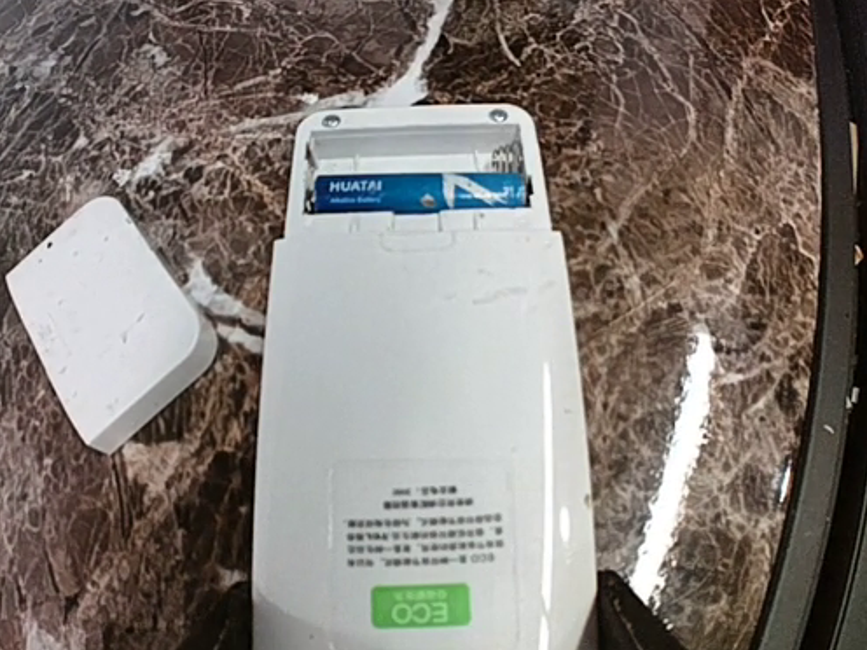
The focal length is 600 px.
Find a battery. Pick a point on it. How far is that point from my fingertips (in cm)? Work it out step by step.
Where the fingertips would meet: at (425, 610), depth ≈ 9.2 cm
Battery: at (362, 193), depth ≈ 11.7 cm
Ahead = object depth - fingertip depth = 11.7 - 9.2 = 2.5 cm
Right of the fingertips ≈ -1.2 cm
Down from the fingertips ≈ -7.4 cm
Distance = √(ahead² + right² + down²) = √(2.5² + (-1.2)² + (-7.4)²) = 7.9 cm
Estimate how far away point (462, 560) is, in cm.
8.5
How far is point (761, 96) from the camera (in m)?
0.140
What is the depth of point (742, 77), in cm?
14.3
